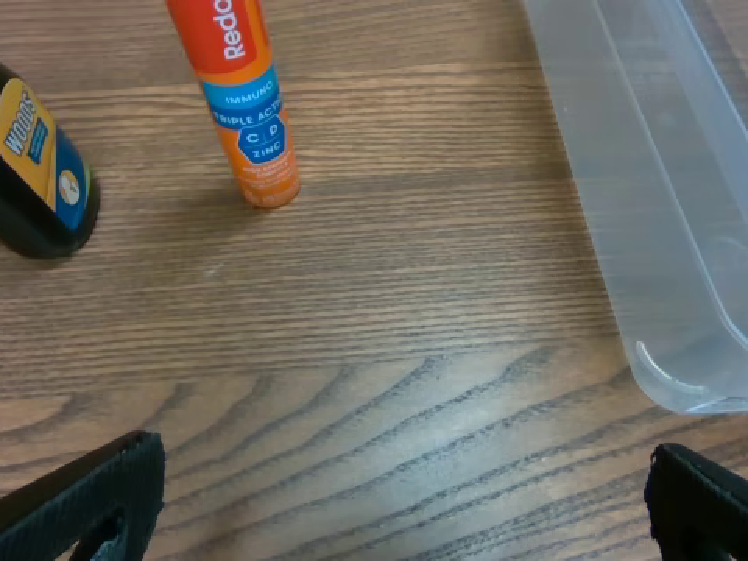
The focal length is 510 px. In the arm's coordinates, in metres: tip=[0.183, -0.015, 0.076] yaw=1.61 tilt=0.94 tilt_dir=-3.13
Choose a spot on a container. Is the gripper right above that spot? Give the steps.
Container: pixel (747, 324)
Going straight down, the gripper lands at: (391, 500)
Offset right in the image ~ 0.098 m
Offset up in the image ~ 0.041 m
Image right, in the arm's axes = (cos(yaw), sin(yaw)) = (cos(1.61), sin(1.61)) = (-0.039, 0.999)
Image up, in the arm's axes = (-sin(yaw), cos(yaw)) = (-0.999, -0.039)
Move = offset right * image right + offset up * image up = 0.098 * (-0.039, 0.999) + 0.041 * (-0.999, -0.039) = (-0.045, 0.096) m
New position = tip + move = (0.183, -0.015) + (-0.045, 0.096) = (0.138, 0.081) m
Distance to move = sqrt((-0.045)**2 + 0.096**2) = 0.106 m
Lined up (within 0.02 m)? 0.106 >= 0.02, so no
